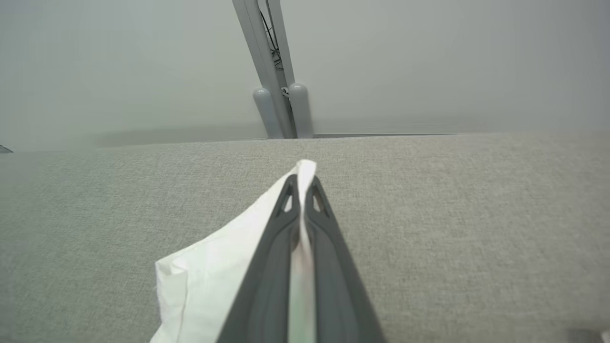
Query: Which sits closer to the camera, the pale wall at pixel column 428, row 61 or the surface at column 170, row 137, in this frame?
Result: It looks like the pale wall at pixel column 428, row 61 is nearer.
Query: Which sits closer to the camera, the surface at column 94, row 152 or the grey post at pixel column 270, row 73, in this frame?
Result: It looks like the surface at column 94, row 152 is nearer.
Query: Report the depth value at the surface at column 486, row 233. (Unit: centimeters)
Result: Approximately 16.2 centimeters.
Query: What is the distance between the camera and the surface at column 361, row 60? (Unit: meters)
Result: The camera is 0.428 meters from the surface at column 361, row 60.
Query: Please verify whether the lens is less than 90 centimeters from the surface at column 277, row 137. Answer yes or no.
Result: Yes
